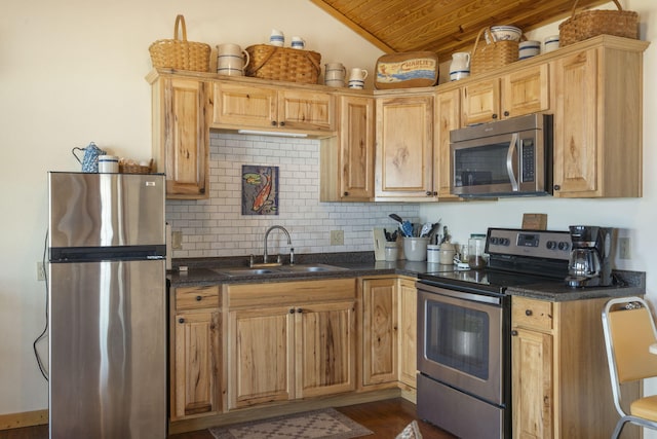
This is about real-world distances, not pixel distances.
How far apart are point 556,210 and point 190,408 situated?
8.00ft

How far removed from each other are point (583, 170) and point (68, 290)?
8.90ft

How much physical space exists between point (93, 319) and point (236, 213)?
131cm

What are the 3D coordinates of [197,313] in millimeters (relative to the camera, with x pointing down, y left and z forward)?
(540, 756, 3535)

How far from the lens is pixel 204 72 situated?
3.80m

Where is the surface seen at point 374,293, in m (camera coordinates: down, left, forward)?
(0.49, -0.30, 4.03)

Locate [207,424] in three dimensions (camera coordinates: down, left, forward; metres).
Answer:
(1.22, 0.72, 3.66)

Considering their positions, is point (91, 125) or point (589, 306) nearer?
point (589, 306)

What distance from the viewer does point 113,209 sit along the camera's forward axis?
325cm

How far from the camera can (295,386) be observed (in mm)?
3805

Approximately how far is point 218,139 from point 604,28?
7.95ft

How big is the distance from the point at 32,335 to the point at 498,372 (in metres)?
2.71

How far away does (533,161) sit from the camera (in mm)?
3322

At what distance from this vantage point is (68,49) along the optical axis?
3.76 metres

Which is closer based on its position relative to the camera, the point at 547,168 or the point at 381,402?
the point at 547,168

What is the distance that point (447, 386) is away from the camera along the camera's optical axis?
138 inches

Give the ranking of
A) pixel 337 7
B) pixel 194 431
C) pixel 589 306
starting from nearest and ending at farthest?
pixel 589 306 → pixel 194 431 → pixel 337 7

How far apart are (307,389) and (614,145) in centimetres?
226

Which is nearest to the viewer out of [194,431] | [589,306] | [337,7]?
[589,306]

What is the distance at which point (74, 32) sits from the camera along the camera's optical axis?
3.78 meters

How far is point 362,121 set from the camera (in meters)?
4.29

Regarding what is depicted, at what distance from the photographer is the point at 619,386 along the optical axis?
110 inches
